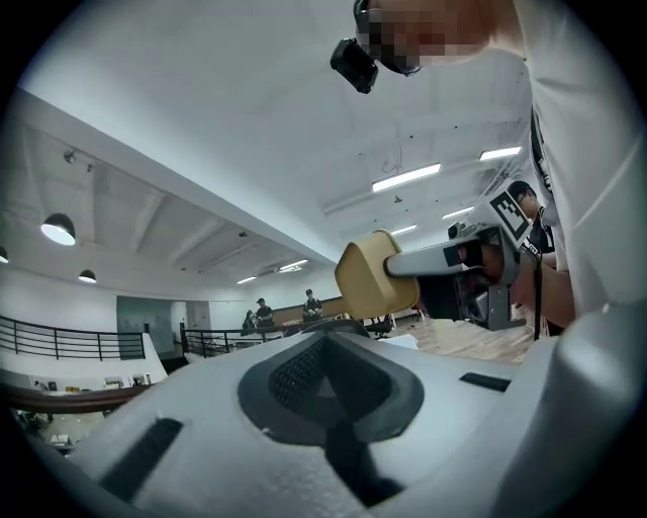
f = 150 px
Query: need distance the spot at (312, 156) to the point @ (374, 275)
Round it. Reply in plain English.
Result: Straight line: 2.9 metres.
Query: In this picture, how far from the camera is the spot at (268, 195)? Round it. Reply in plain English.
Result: That's 1.7 metres.
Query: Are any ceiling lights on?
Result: Yes, several ceiling lights are on.
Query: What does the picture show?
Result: A fisheye view of a large indoor room with white ceilings, dark railings and a few people in the background, while a person at the right holds a device with a tan, block-like end above a pale surface with a dark recess.
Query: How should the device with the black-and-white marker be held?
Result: Hold it by its grip and keep your fingers off the marker so the pattern stays visible.
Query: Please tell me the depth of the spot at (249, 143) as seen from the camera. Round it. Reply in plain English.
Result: It's roughly 1.5 metres from the lens.
